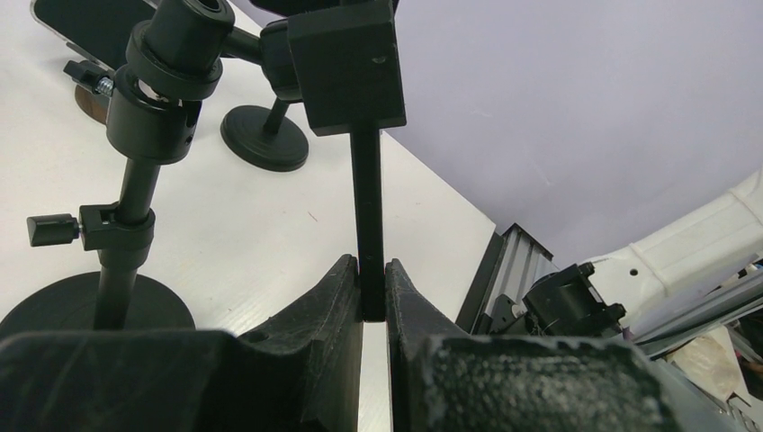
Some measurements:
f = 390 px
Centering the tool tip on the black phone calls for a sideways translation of 271 mm left.
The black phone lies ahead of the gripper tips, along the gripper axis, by 284 mm.
